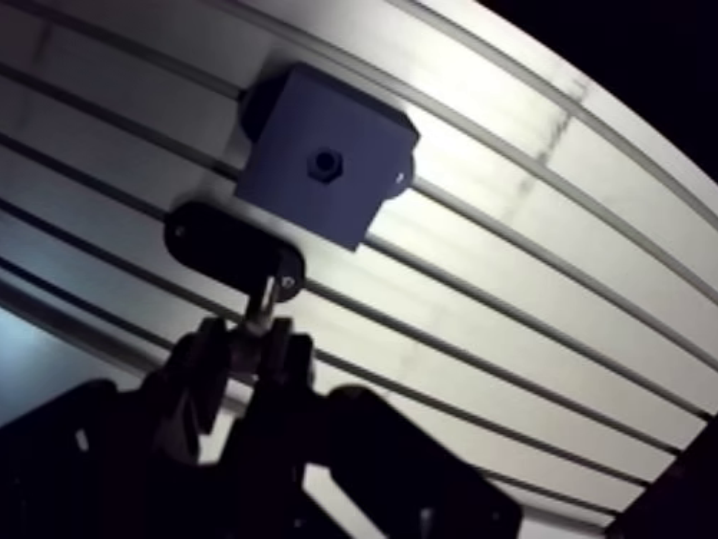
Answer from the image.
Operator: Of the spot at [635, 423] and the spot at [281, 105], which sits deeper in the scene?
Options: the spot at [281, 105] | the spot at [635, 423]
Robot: the spot at [635, 423]
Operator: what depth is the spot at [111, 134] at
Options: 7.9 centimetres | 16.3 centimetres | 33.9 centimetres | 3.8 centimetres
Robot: 33.9 centimetres
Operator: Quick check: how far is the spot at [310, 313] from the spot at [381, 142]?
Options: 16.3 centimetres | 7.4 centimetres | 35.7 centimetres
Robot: 16.3 centimetres
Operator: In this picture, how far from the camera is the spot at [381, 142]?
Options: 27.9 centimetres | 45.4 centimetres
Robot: 27.9 centimetres
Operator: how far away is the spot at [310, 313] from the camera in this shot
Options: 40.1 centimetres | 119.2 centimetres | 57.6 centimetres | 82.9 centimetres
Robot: 40.1 centimetres
